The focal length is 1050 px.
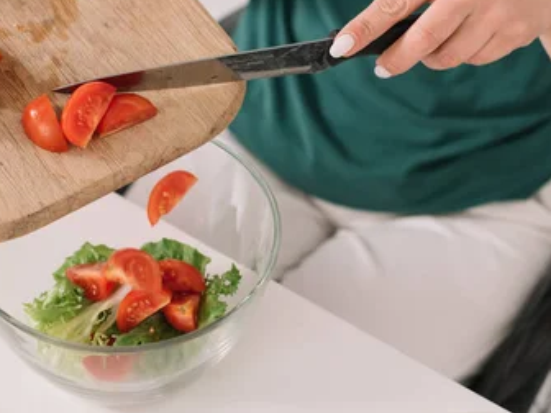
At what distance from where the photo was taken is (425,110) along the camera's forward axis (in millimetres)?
1419

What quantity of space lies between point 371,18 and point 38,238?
39 centimetres

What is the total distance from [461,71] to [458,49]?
404 mm

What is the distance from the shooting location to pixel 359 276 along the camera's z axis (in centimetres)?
135

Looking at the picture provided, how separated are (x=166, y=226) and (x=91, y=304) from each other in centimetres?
17

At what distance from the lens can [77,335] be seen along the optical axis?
0.89 m

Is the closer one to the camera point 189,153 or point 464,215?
point 189,153

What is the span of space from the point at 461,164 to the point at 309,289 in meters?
0.29

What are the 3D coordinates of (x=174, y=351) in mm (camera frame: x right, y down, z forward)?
(-83, 119, 860)

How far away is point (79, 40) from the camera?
0.99 metres

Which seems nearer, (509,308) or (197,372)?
(197,372)

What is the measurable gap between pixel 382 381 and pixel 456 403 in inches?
2.7

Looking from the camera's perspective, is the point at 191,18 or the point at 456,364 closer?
the point at 191,18

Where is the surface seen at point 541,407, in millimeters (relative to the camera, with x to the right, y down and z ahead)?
(330, 249, 1311)

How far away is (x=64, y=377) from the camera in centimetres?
89

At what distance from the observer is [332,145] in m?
1.46

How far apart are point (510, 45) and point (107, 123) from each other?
15.5 inches

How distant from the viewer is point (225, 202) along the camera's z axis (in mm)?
1073

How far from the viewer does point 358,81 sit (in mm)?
1417

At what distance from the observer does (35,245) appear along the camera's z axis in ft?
3.32

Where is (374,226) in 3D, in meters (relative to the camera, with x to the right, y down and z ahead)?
(0.14, 0.03, 1.43)
